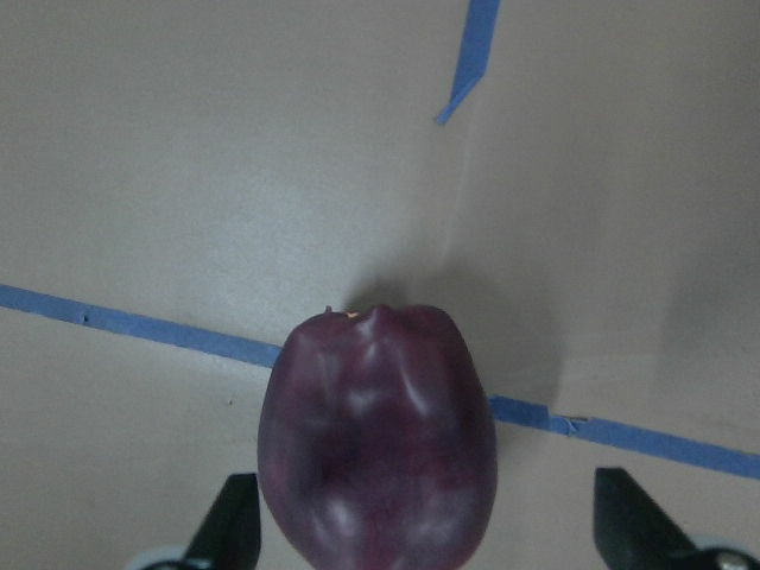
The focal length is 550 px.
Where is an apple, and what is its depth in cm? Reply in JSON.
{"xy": [377, 447], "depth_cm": 15.6}
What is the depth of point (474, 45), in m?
0.185
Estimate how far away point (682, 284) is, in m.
0.190
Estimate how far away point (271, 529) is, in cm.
23.8
